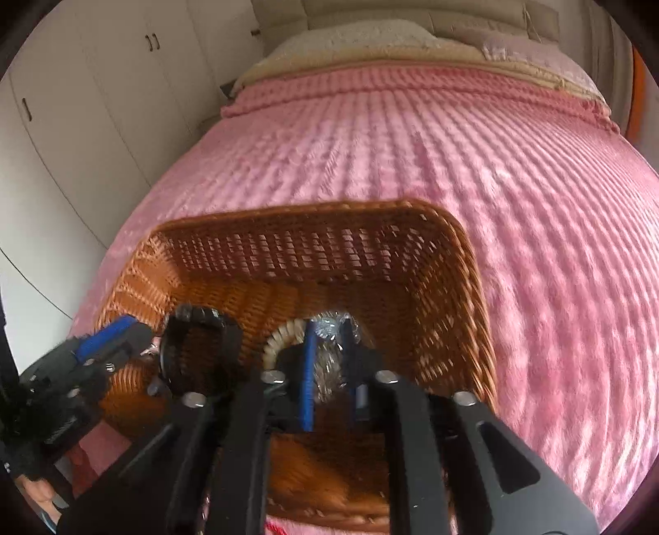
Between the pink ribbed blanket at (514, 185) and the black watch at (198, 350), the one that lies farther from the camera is the pink ribbed blanket.
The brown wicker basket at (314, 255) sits 19 centimetres from the camera.
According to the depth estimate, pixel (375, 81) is 58 centimetres from the camera.
